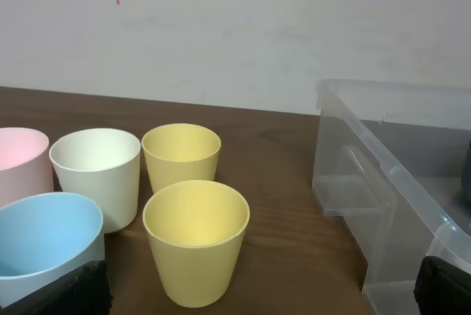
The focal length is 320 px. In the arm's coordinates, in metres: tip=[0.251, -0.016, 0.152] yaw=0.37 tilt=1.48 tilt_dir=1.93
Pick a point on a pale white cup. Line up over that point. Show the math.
Pale white cup: pixel (94, 155)
Where the gripper would land: below the picture
Error right in the picture ≈ -0.152 m
Error up in the picture ≈ 0.216 m
Picture right, in the arm's axes = (cos(yaw), sin(yaw)) = (cos(0.37), sin(0.37)) = (0.932, 0.362)
Picture up, in the arm's axes = (-sin(yaw), cos(yaw)) = (-0.362, 0.932)
Move = error right × picture right + error up × picture up = -0.152 × (0.932, 0.362) + 0.216 × (-0.362, 0.932) = (-0.220, 0.146) m
Target = tip + move = (0.251, -0.016) + (-0.220, 0.146) = (0.031, 0.130) m
Length of the move = √((-0.220)² + 0.146²) = 0.264 m
Lined up to begin with (within 0.02 m)? 0.264 ≥ 0.02, so no
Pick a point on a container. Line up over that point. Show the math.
Container: pixel (397, 129)
Where the gripper would land: below the picture
Error right in the picture ≈ 0.189 m
Error up in the picture ≈ 0.307 m
Picture right, in the arm's axes = (cos(yaw), sin(yaw)) = (cos(0.37), sin(0.37)) = (0.932, 0.362)
Picture up, in the arm's axes = (-sin(yaw), cos(yaw)) = (-0.362, 0.932)
Move = error right × picture right + error up × picture up = 0.189 × (0.932, 0.362) + 0.307 × (-0.362, 0.932) = (0.065, 0.355) m
Target = tip + move = (0.251, -0.016) + (0.065, 0.355) = (0.316, 0.339) m
Length of the move = √(0.065² + 0.355²) = 0.361 m
Lined up to begin with (within 0.02 m)? 0.361 ≥ 0.02, so no
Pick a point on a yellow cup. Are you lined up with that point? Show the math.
Yellow cup: pixel (196, 214)
Where the gripper would land: below the picture
Error right in the picture ≈ -0.037 m
Error up in the picture ≈ 0.146 m
Picture right, in the arm's axes = (cos(yaw), sin(yaw)) = (cos(0.37), sin(0.37)) = (0.932, 0.362)
Picture up, in the arm's axes = (-sin(yaw), cos(yaw)) = (-0.362, 0.932)
Move = error right × picture right + error up × picture up = -0.037 × (0.932, 0.362) + 0.146 × (-0.362, 0.932) = (-0.087, 0.123) m
Target = tip + move = (0.251, -0.016) + (-0.087, 0.123) = (0.164, 0.107) m
Length of the move = √((-0.087)² + 0.123²) = 0.151 m
Lined up (within 0.02 m)? 0.151 ≥ 0.02, so no
